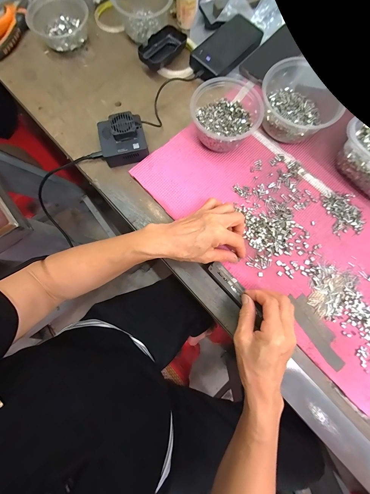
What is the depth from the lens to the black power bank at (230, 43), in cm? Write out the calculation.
Opposite edges: (194, 73), (251, 22)
Physical size across the line of sight ≈ 15.3 cm
Size in pixels = √((251 − 194)² + (73 − 22)²) = 76 px
Focal length ≈ 210 px
Distance = focal length × physical size / size in pixels = 210 × 15.3 / 76 = 42.3 cm
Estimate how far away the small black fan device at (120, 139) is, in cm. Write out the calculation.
Opposite edges: (117, 113), (129, 164)
Physical size across the line of sight ≈ 9.3 cm
Size in pixels = √((129 − 117)² + (164 − 113)²) = 52 px
Distance = focal length × physical size / size in pixels = 210 × 9.3 / 52 = 37.6 cm
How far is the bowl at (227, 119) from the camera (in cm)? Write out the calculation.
Opposite edges: (227, 76), (227, 152)
Physical size across the line of sight ≈ 13.3 cm
Size in pixels = 152 − 76 = 76 px
Distance = focal length × physical size / size in pixels = 210 × 13.3 / 76 = 36.8 cm
